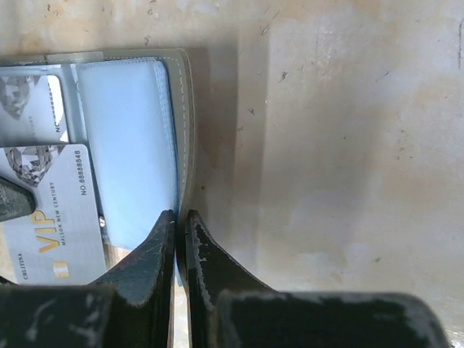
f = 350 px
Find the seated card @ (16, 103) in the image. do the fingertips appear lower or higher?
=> lower
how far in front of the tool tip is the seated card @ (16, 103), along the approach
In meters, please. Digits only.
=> 0.061
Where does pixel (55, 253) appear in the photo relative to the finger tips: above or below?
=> below
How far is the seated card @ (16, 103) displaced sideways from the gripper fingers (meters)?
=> left: 0.086
